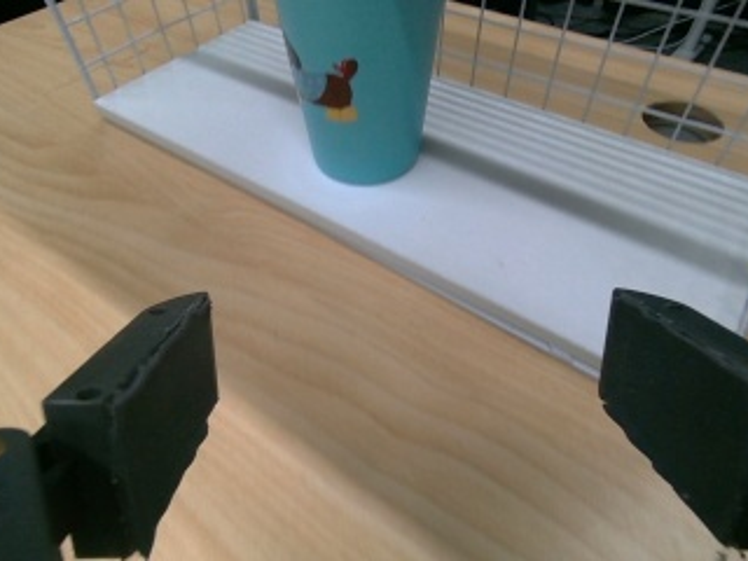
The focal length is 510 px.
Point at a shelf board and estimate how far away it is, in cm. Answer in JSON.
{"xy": [527, 248], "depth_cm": 24.5}
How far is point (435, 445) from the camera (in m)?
0.198
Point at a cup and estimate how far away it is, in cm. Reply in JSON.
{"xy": [370, 87], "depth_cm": 22.8}
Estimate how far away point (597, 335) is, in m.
0.213
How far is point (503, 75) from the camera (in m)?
0.374
